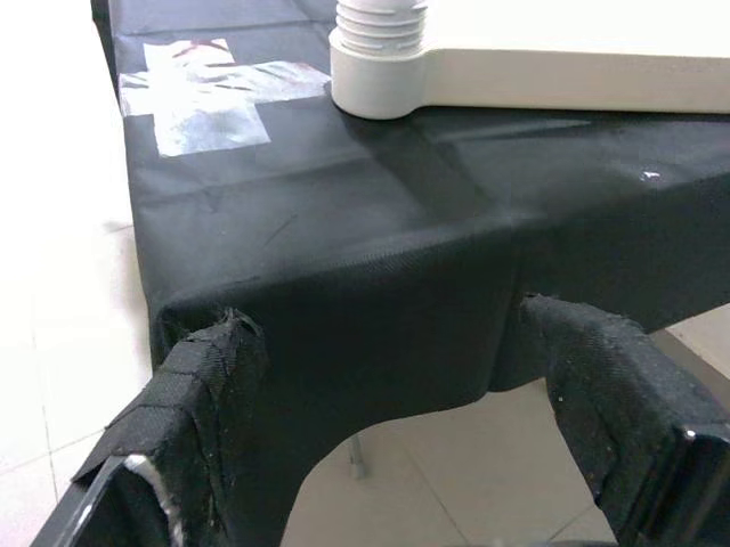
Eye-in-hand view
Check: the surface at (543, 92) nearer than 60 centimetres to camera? Yes
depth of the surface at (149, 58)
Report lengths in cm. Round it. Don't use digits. Thirty-one centimetres
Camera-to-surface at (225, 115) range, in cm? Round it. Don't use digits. Twenty-six centimetres
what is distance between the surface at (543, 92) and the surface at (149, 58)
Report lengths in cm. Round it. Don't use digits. Twenty-six centimetres
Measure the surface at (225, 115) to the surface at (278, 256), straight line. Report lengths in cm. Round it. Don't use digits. Twelve centimetres
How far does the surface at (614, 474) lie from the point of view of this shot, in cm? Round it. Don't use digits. Seven centimetres
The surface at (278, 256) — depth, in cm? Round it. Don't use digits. Nineteen centimetres
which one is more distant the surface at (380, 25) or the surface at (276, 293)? The surface at (380, 25)
